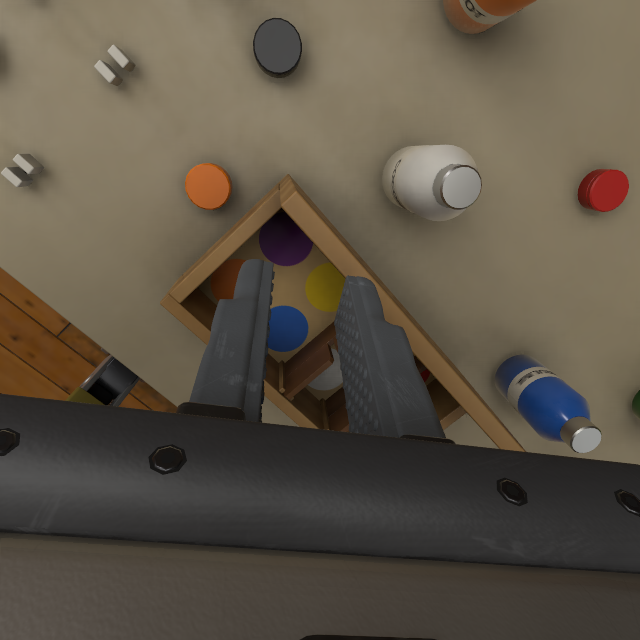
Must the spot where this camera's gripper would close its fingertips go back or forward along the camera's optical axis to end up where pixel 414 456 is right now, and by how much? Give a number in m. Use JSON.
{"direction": "back", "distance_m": 0.086}

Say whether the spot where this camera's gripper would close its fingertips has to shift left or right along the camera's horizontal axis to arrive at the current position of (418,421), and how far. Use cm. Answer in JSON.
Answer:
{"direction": "right", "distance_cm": 2.6}

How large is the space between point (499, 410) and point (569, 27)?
29.5 centimetres

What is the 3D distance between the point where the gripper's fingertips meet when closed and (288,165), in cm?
17.5

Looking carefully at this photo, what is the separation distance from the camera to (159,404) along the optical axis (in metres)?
1.315

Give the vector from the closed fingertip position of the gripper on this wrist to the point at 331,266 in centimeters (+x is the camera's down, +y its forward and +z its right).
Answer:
(-3.0, 16.4, 1.4)

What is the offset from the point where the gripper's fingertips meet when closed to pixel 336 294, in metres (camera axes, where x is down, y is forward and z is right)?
(-0.010, 0.172, 0.018)

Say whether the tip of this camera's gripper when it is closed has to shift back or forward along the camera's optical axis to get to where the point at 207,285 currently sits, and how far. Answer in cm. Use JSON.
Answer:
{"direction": "forward", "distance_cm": 16.0}

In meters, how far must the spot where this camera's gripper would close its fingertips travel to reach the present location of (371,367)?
0.054

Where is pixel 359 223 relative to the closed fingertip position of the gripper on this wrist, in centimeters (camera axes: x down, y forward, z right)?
(-6.1, 16.3, 3.4)

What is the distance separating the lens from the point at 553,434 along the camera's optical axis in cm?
30.6

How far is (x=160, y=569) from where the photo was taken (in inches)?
1.77

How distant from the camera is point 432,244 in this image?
32.7 cm

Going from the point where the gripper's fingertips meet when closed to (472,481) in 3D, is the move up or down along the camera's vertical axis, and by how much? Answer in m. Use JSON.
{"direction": "down", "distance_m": 0.034}

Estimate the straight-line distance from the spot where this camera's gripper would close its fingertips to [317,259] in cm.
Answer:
16.5

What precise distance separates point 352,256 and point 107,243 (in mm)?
208

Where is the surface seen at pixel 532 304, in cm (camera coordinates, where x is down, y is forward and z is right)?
(-1.3, 35.3, 17.5)

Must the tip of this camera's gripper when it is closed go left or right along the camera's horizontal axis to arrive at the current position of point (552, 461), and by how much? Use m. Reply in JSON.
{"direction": "right", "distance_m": 0.044}

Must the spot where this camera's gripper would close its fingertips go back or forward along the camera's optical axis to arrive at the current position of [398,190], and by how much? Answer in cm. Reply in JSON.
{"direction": "forward", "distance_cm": 11.2}

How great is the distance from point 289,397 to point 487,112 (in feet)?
0.786
